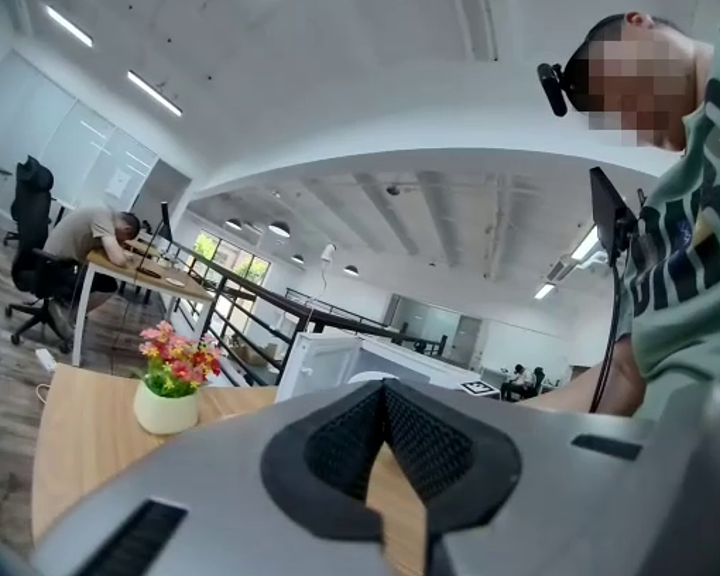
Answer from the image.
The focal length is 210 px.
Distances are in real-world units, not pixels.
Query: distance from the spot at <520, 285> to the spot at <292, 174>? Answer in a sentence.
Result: It comes to 5.98m.
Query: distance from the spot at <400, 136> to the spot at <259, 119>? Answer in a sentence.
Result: It comes to 3.58m.
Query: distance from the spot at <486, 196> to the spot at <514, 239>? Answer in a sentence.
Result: It comes to 1.25m.
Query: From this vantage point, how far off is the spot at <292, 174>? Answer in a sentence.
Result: The camera is 1.99m from the spot at <292, 174>.
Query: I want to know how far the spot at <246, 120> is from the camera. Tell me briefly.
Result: 3.24m.
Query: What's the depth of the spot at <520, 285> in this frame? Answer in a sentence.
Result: Its depth is about 4.94m.
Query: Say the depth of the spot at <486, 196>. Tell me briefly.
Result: Looks like 3.08m.
